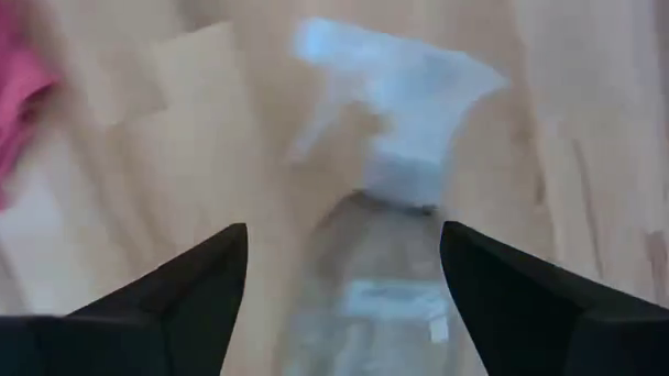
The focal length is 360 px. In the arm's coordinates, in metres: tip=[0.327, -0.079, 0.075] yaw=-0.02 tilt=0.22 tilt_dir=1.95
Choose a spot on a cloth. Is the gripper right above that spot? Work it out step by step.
Cloth: at (7, 77)
Spot straight below the gripper: (348, 191)
Offset right in the image ≈ -0.171 m
Offset up in the image ≈ 0.058 m
Image right, in the arm's axes = (cos(yaw), sin(yaw)) = (cos(-0.02), sin(-0.02)) = (1.000, -0.020)
Image up, in the arm's axes = (-sin(yaw), cos(yaw)) = (0.020, 1.000)
Move = offset right · image right + offset up · image up = -0.171 · (1.000, -0.020) + 0.058 · (0.020, 1.000) = (-0.170, 0.061) m
Goal = tip + move = (0.327, -0.079) + (-0.170, 0.061) = (0.157, -0.018) m
Length of the move = √((-0.170)² + 0.061²) = 0.181 m
Lined up (within 0.02 m)? 0.181 ≥ 0.02, so no
